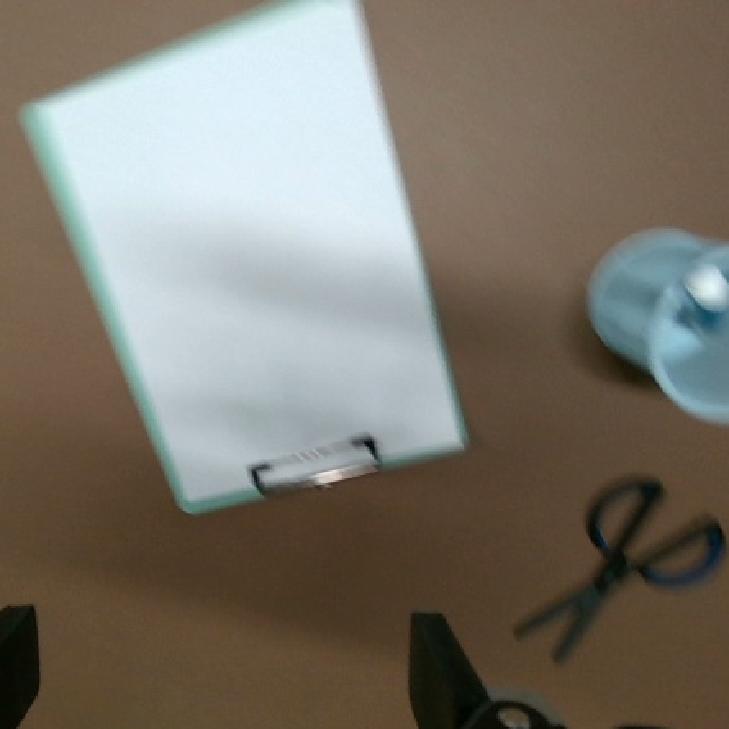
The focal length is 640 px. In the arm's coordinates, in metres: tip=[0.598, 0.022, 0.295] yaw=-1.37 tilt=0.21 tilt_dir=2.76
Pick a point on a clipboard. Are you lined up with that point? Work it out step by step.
Clipboard: at (221, 171)
Going straight down, the gripper lands at: (299, 359)
Error right in the image: about -0.050 m
Error up in the image: about 0.126 m
Image right, in the arm's axes = (cos(yaw), sin(yaw)) = (cos(-1.37), sin(-1.37)) = (0.199, -0.980)
Image up, in the arm's axes = (-sin(yaw), cos(yaw)) = (0.980, 0.199)
Move = error right * image right + error up * image up = -0.050 * (0.199, -0.980) + 0.126 * (0.980, 0.199) = (0.114, 0.074) m
Goal = tip + move = (0.598, 0.022) + (0.114, 0.074) = (0.712, 0.096) m
Distance to move = sqrt(0.114^2 + 0.074^2) = 0.136 m
Lined up (within 0.02 m)? 0.136 >= 0.02, so no
